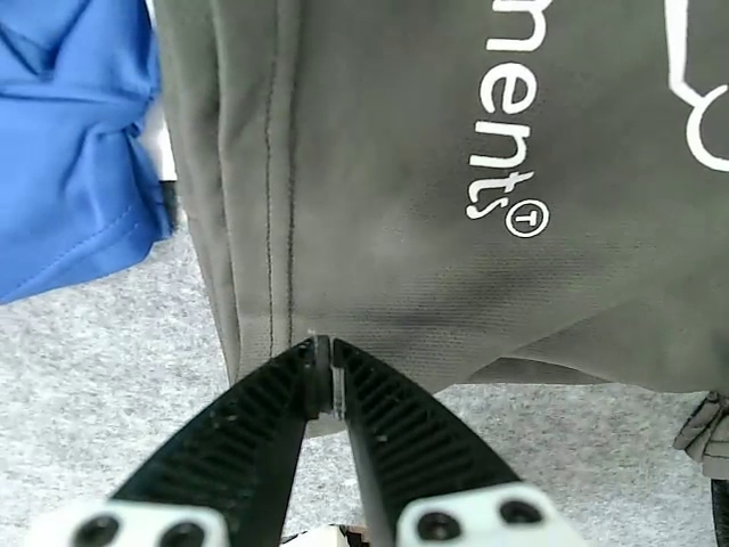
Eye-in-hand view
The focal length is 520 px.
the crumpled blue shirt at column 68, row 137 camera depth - 11.9 cm
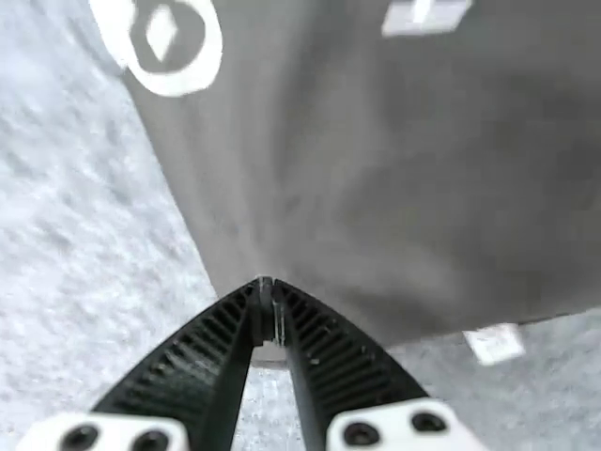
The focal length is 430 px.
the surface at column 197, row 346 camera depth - 9.8 cm
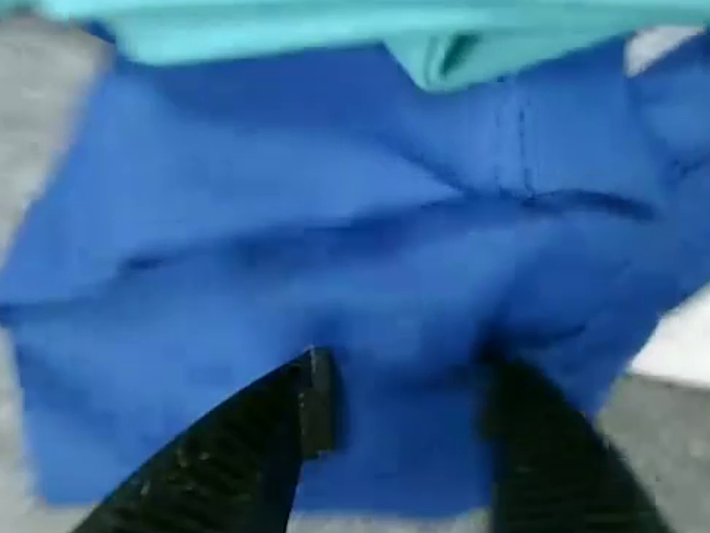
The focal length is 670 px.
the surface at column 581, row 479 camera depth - 9.3 cm
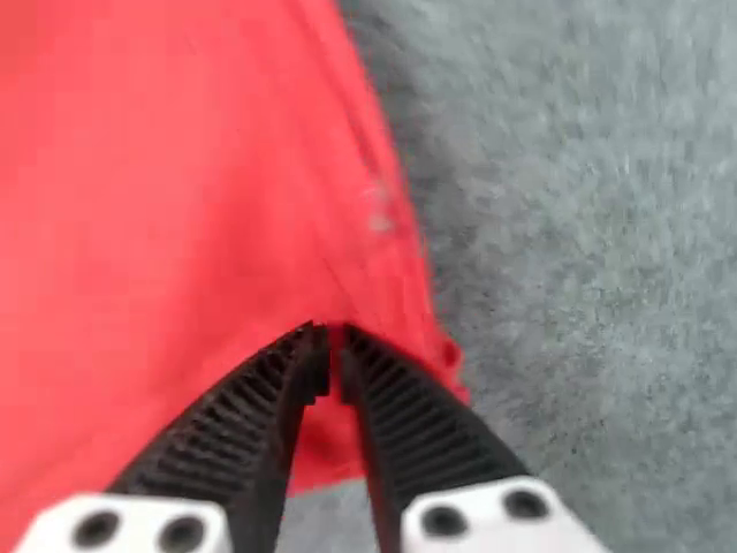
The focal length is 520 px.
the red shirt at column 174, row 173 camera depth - 13.9 cm
